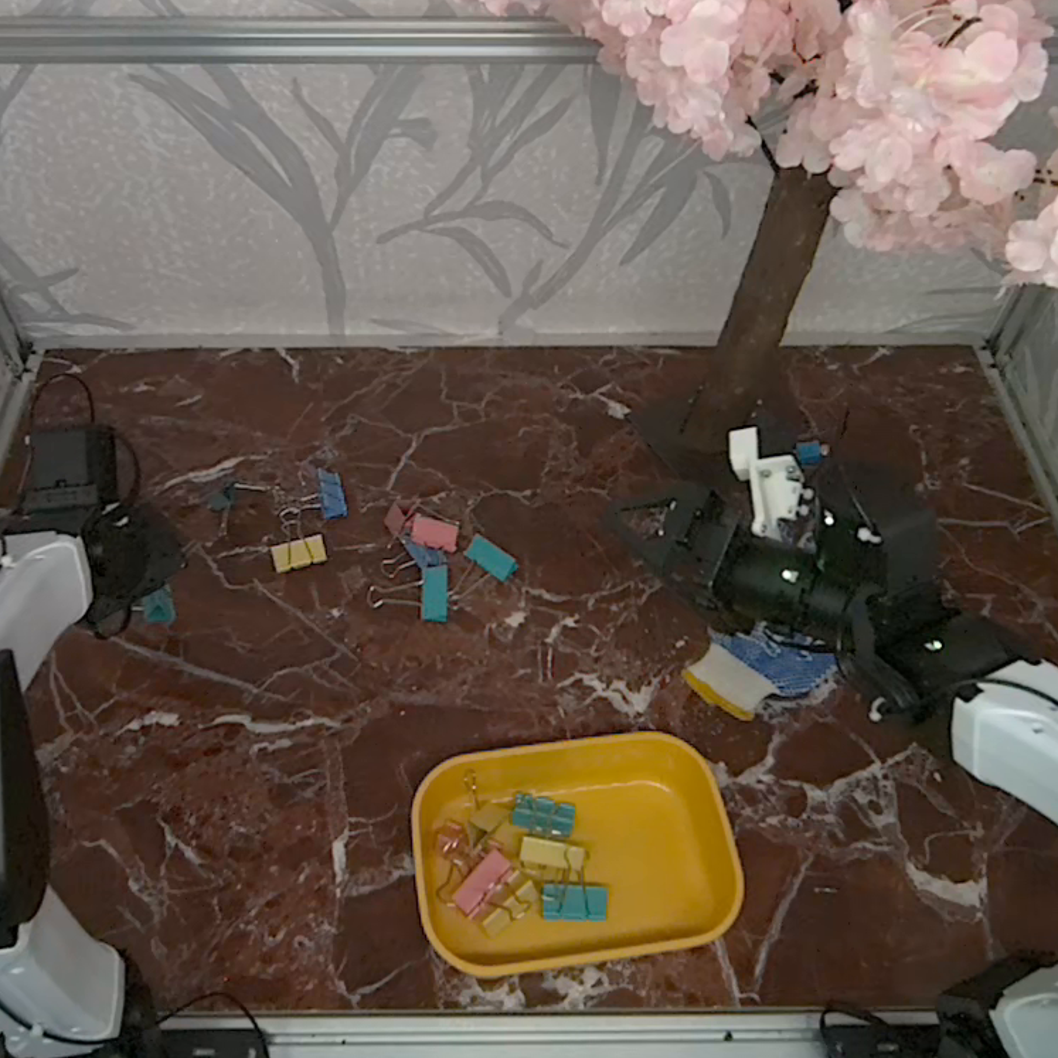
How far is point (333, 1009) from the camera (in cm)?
78.8
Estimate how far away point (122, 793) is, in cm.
89.3
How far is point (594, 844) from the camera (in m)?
0.846
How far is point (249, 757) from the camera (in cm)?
91.7
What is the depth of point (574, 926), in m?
0.822
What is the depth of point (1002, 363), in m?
1.256
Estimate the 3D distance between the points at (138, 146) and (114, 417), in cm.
30.0
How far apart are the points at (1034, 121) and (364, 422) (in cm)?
76.6
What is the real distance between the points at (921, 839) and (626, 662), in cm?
28.1
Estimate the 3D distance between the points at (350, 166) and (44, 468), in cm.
49.7
